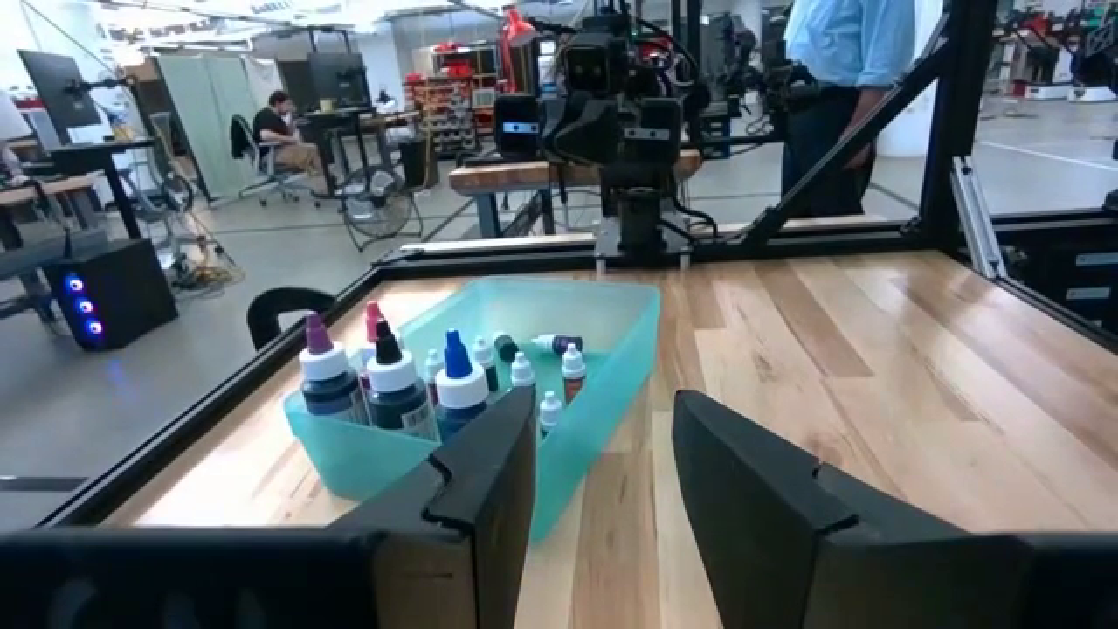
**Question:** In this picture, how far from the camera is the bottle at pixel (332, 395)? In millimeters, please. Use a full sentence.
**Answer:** The distance from the camera to the bottle at pixel (332, 395) is 352mm.

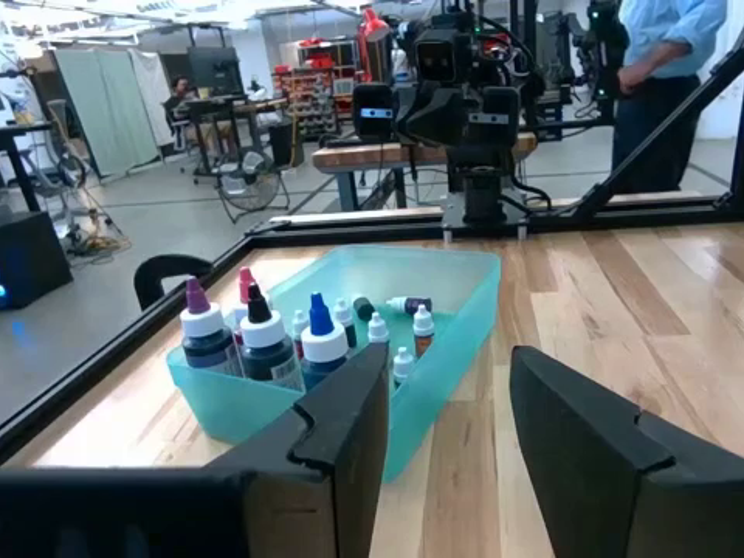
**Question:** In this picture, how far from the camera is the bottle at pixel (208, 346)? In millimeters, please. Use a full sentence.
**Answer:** The distance from the camera to the bottle at pixel (208, 346) is 350mm.

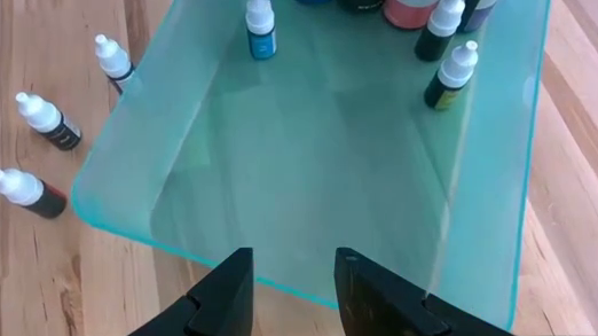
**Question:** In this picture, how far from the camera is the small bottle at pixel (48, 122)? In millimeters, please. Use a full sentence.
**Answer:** The distance from the camera to the small bottle at pixel (48, 122) is 221mm.

